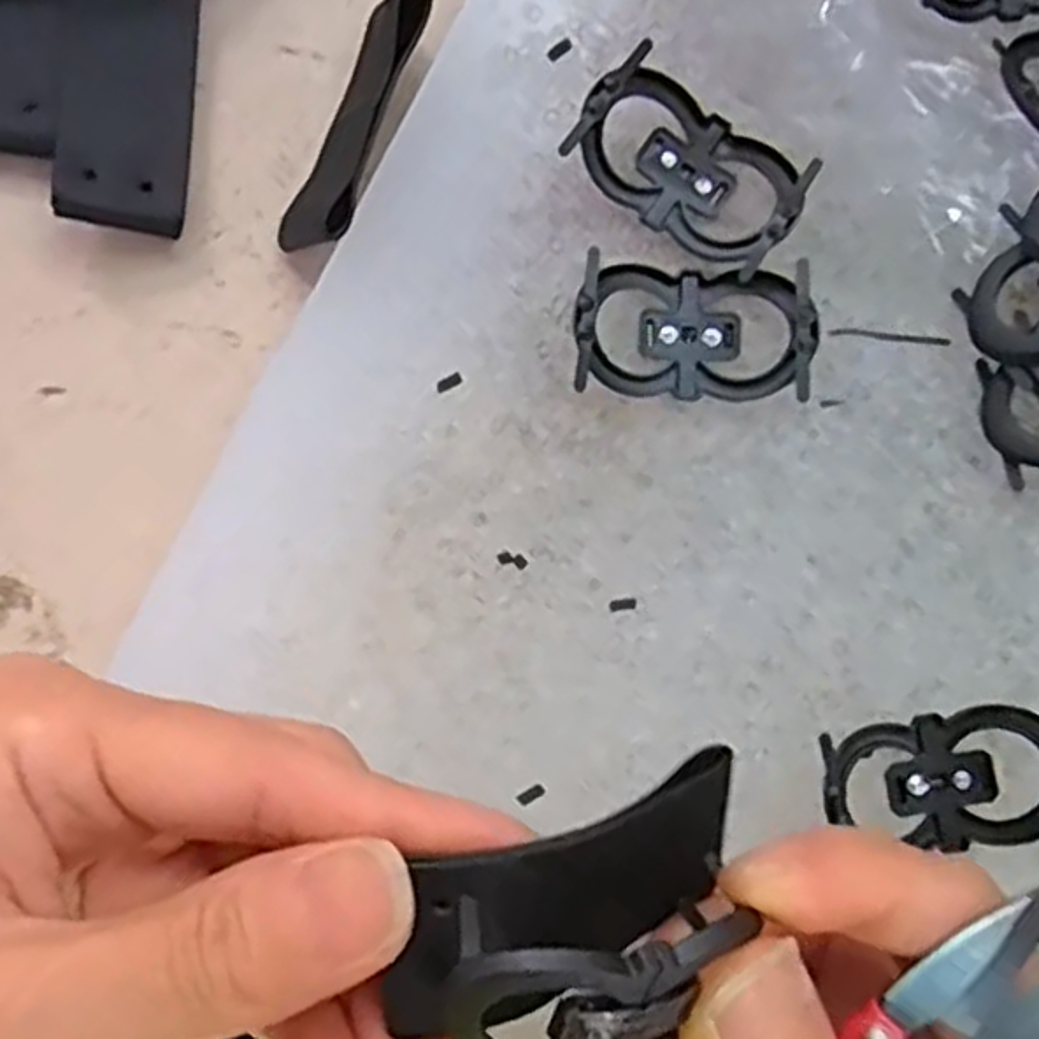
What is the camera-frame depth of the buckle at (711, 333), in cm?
22.0
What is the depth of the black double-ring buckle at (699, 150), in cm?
22.2
